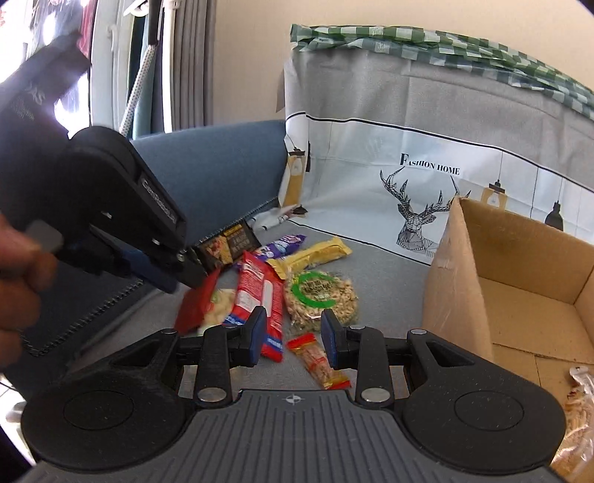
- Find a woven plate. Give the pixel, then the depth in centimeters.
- I don't see any woven plate in this image.
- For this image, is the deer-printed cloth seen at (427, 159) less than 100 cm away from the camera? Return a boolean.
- true
